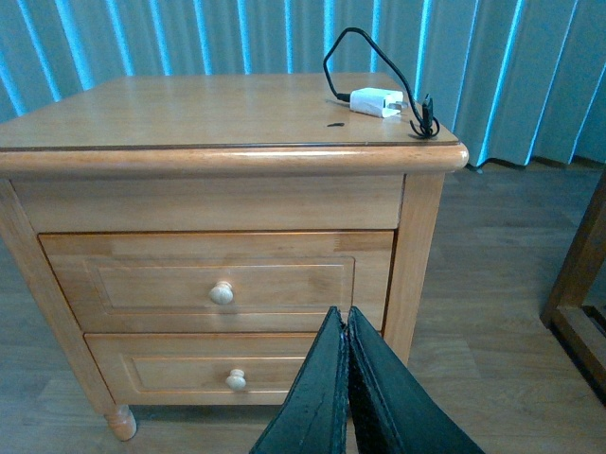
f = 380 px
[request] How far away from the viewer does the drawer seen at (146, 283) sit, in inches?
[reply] The camera is 16.5in from the drawer seen at (146, 283).
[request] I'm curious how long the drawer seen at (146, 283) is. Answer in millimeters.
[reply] It's 367mm long.
